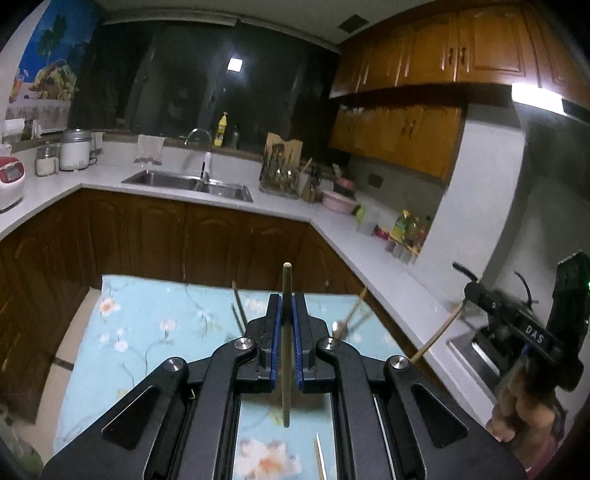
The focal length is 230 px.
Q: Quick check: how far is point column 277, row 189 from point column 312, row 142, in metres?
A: 0.581 m
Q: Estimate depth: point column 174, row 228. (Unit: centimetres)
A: 117.1 cm
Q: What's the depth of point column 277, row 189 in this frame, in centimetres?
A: 162.7 cm
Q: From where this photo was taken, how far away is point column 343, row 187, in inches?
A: 65.7 in
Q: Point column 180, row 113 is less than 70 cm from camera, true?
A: no
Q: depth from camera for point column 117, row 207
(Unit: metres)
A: 1.016 m
